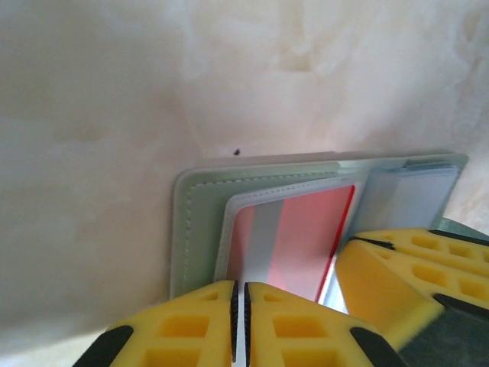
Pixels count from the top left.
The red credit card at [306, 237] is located 32 millimeters from the end effector's fingertips.
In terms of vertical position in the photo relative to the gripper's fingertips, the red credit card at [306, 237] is further up.
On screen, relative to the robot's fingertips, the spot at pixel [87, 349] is lower.
